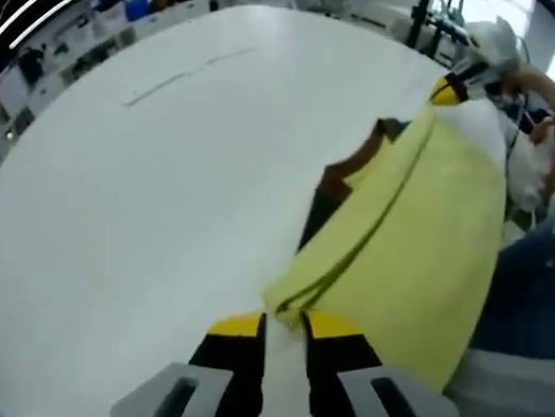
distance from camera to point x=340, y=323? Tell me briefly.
Relative to the camera, point x=340, y=323 sits at a depth of 9.2 centimeters.

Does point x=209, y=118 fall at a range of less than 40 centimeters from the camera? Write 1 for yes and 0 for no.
1

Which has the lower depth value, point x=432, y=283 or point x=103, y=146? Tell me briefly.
Out of point x=432, y=283 and point x=103, y=146, closest to the camera is point x=432, y=283.

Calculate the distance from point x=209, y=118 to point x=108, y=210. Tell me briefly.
The distance separating point x=209, y=118 and point x=108, y=210 is roughly 17.0 centimeters.

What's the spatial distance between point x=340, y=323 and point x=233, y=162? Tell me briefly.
The direct distance between point x=340, y=323 and point x=233, y=162 works out to 18.4 centimeters.

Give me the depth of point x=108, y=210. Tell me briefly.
The distance from the camera to point x=108, y=210 is 20.3 centimeters.

